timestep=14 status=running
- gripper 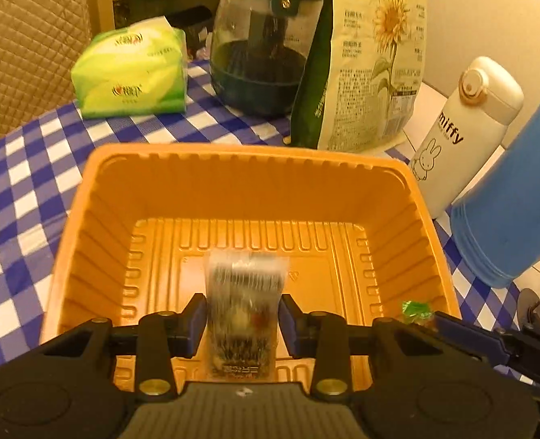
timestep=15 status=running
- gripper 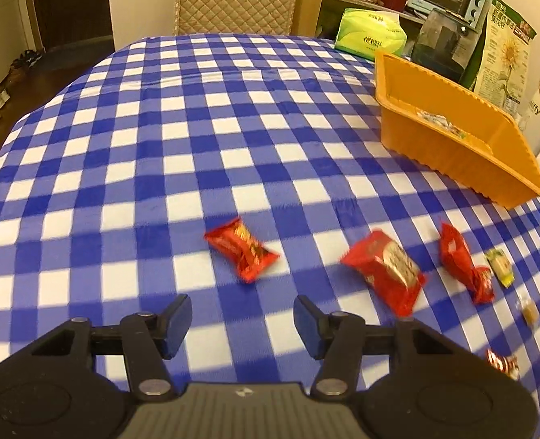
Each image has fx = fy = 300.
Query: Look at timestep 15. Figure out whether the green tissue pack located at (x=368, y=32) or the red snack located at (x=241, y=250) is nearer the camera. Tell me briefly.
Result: The red snack, it seems.
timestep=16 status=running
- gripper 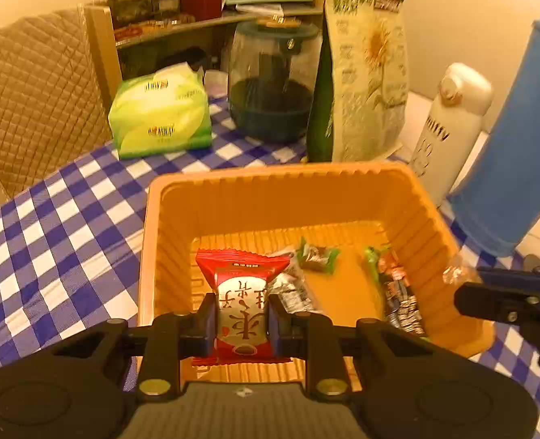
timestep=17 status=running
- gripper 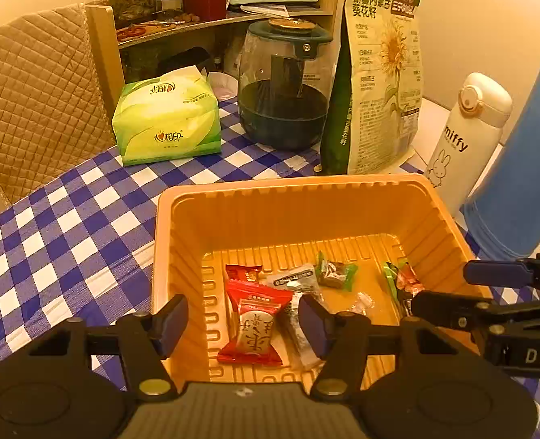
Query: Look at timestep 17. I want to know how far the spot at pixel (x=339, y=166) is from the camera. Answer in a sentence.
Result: The camera is 13.6 inches from the spot at pixel (x=339, y=166).
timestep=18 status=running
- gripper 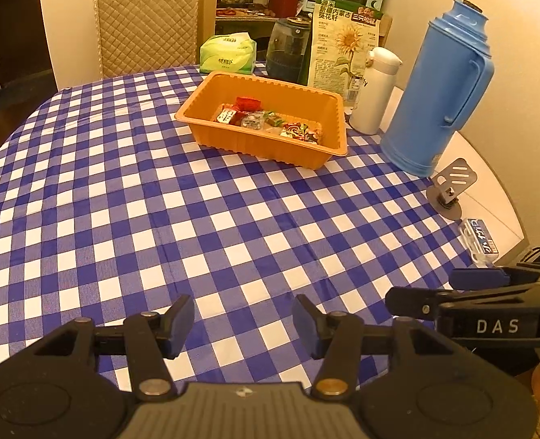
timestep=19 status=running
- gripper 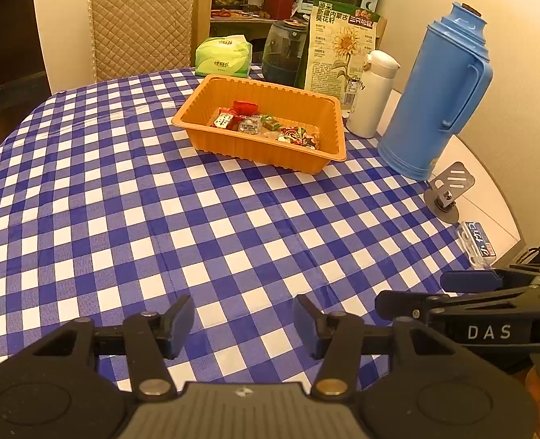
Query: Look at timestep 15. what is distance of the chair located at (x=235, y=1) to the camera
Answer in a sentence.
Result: The camera is 33.2 inches from the chair located at (x=235, y=1).
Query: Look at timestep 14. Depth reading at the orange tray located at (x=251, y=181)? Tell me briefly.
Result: Close to 9.4 inches.
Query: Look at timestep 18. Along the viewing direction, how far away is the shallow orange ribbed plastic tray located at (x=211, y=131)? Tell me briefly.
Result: Estimated at 18.0 inches.
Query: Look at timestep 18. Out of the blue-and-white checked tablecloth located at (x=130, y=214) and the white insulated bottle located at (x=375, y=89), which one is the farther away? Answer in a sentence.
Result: The white insulated bottle is further away.
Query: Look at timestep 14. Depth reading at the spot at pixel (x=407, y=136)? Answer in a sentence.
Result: That's 15.7 inches.
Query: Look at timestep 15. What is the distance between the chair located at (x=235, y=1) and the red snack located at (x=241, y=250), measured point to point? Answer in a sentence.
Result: I get 39.8 inches.
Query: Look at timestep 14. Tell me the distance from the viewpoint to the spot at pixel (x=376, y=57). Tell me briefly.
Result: Depth: 10.4 inches.
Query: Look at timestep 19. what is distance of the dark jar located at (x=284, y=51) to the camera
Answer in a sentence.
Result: Its depth is about 24.3 inches.
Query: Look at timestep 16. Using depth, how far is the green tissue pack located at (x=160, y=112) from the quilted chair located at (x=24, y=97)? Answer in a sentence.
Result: They're about 24.9 inches apart.
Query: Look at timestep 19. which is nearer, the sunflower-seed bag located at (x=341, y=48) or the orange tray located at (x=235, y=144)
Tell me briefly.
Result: Should be the orange tray.
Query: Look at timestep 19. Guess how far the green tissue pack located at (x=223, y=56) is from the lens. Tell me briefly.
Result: Approximately 25.2 inches.
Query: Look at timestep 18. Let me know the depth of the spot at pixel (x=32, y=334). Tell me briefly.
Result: Approximately 9.9 inches.
